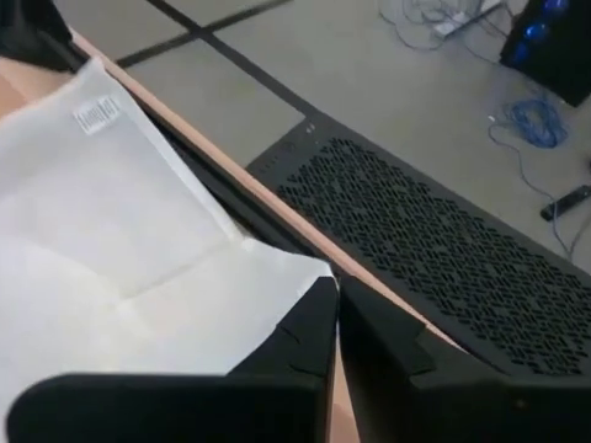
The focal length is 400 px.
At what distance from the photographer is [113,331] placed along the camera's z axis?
0.27m

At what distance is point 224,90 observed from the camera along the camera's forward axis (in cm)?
168.1

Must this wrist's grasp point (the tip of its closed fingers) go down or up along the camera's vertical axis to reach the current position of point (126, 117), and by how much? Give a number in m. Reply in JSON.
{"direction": "up", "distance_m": 0.117}

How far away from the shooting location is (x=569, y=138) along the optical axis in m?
1.76

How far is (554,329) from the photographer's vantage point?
21.85 inches

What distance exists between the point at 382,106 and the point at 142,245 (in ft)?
5.26

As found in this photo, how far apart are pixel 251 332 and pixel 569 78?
86.92 inches

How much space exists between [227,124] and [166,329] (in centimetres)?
137.9

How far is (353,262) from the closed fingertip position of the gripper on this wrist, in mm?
210

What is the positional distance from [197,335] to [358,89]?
5.569 ft

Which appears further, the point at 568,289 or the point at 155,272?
the point at 568,289

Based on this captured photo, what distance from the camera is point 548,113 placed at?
1836 mm

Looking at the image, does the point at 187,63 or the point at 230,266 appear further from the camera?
the point at 187,63

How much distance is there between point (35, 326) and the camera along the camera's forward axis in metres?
0.26

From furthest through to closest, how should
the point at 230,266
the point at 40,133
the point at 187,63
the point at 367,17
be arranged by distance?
the point at 367,17, the point at 187,63, the point at 40,133, the point at 230,266

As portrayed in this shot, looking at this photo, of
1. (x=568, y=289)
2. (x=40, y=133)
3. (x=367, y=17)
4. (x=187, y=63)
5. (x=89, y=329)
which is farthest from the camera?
(x=367, y=17)

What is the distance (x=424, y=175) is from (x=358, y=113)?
1066 millimetres

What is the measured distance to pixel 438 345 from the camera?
66 millimetres

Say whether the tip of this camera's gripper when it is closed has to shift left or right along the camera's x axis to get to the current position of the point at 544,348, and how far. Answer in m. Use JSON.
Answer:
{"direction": "right", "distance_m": 0.329}

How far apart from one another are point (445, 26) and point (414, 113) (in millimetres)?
797

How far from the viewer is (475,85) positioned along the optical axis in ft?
6.28

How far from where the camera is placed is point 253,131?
156.0cm

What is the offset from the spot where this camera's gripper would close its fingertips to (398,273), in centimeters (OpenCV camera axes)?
(13.7, 5.6, 46.4)

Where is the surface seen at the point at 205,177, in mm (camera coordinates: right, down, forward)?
(-77, -37, 342)

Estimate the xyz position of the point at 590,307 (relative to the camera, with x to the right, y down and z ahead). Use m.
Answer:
(0.439, 0.127, 0.584)

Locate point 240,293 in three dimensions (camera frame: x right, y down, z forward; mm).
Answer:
(-41, 54, 297)

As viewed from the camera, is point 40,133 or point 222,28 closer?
point 40,133
